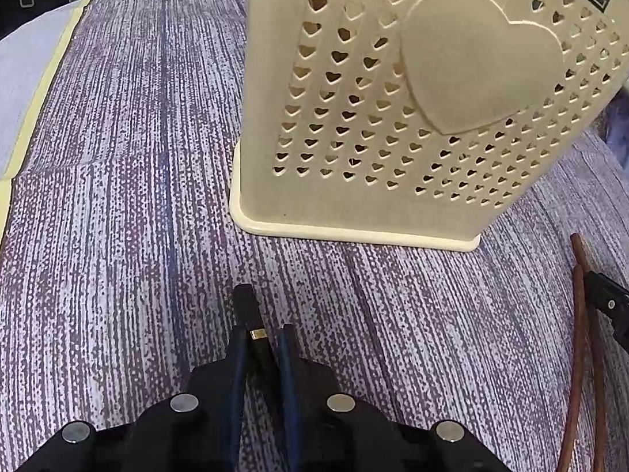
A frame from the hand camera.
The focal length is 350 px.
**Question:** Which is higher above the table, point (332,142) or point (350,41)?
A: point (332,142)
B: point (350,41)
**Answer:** B

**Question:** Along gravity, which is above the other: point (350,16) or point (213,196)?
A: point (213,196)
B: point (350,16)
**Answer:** B

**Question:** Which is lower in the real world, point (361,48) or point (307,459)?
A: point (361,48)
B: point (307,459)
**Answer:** B

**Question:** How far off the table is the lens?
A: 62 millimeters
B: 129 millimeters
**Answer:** B

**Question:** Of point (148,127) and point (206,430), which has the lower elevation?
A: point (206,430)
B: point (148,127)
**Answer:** B

